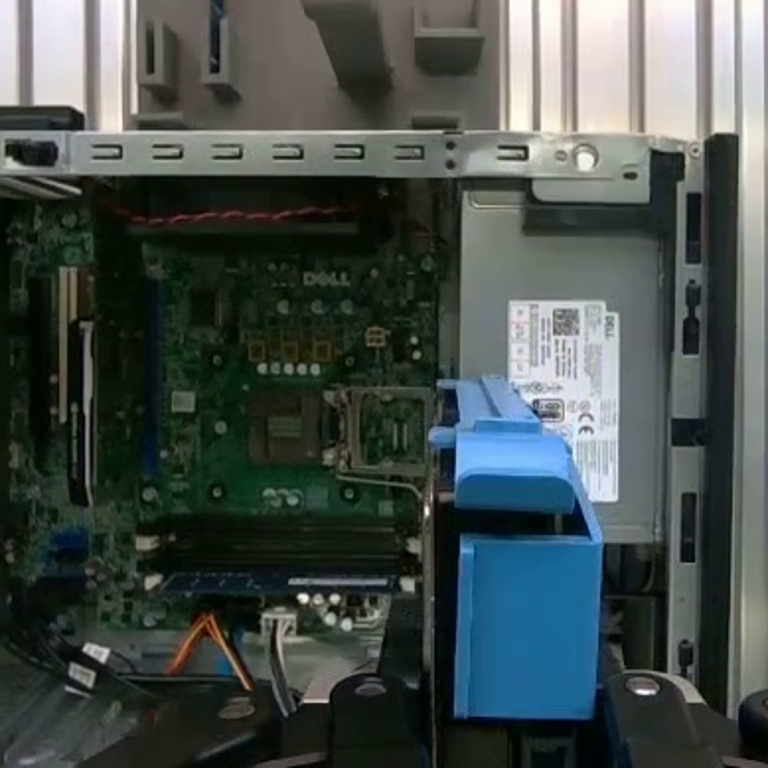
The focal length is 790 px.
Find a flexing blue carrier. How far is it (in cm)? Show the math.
Position in the image: (528, 620)
Opposite edges: (459, 555), (600, 542)
Size in the image = √((600 − 459)² + (555 − 542)²) = 142 px
Physical size ≈ 2.1 cm
Depth = focal length × physical size / size in the image = 790 × 2.1 / 142 = 11.7 cm
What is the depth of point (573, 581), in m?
0.113
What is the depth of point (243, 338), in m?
0.441
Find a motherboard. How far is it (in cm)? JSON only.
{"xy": [224, 393], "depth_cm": 44.2}
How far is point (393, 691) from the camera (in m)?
0.113
